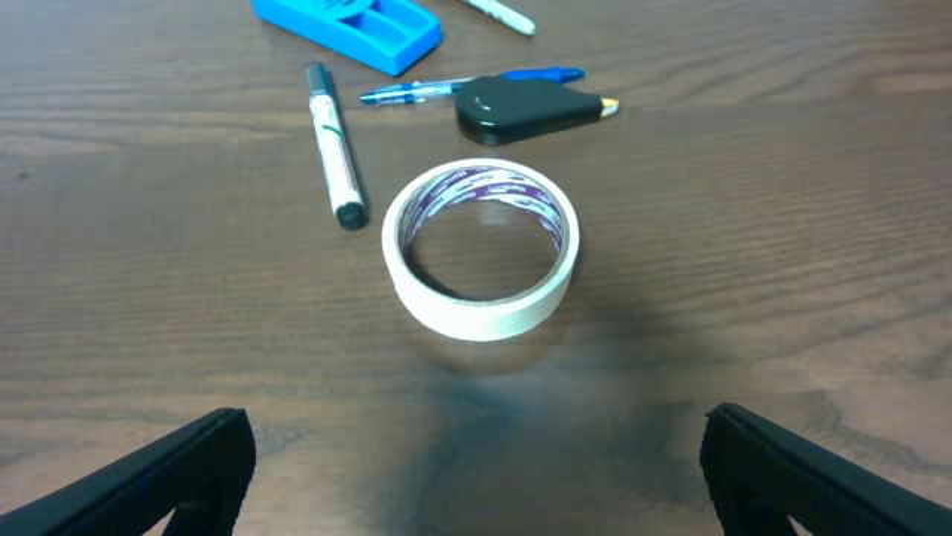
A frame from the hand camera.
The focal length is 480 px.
> Along the approach axis only, how far from the fingertips to the blue pen in centimeters? Just the number.
25.0
> To point the jaws dead-on at the blue pen, how much should they move horizontally and vertically in the gripper's own frame in centimeters?
4.4 to the left; 4.3 up
